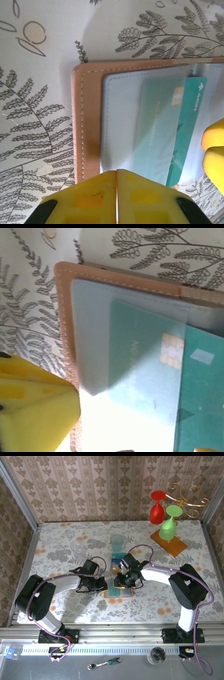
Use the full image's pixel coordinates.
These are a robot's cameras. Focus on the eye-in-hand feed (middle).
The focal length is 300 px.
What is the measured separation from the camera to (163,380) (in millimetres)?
103

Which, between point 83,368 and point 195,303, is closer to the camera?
point 195,303

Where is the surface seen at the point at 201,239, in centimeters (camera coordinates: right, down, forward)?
(2.7, -3.1, 8.9)

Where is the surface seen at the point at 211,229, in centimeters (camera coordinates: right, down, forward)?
(2.9, -3.3, 8.6)

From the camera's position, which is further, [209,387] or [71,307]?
[71,307]

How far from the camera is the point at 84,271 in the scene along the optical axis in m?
0.127

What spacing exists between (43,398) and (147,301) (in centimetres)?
5.4

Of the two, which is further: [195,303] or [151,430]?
[151,430]

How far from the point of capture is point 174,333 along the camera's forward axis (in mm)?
94

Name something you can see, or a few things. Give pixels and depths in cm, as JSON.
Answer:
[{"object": "teal-blue credit card", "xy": [209, 396], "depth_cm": 9.1}]

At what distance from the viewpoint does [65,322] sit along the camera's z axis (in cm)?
14.3

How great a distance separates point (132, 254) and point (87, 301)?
2.4 cm

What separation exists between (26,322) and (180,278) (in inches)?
3.90

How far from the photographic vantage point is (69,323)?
14.1cm

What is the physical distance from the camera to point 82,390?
142 mm

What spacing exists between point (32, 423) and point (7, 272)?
0.291 ft

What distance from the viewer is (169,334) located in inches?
3.78

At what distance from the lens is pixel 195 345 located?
0.295 ft
